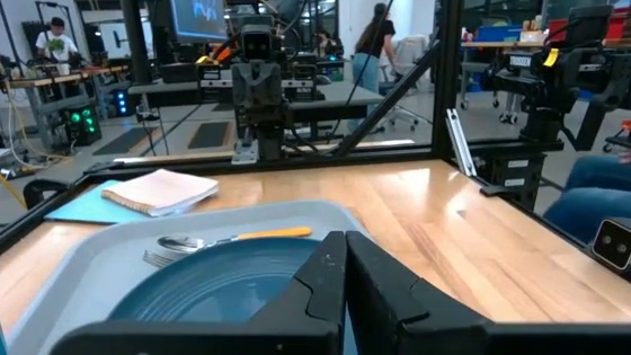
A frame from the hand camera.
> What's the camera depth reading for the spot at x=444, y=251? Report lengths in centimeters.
44.3 cm
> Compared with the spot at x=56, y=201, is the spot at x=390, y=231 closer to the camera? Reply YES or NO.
YES
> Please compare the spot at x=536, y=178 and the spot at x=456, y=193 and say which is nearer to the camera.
the spot at x=456, y=193
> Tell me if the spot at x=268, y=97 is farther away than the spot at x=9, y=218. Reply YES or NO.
NO
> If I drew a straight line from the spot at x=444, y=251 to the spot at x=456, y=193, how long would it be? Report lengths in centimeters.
20.0 cm
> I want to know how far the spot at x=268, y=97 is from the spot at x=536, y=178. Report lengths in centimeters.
63.2 cm
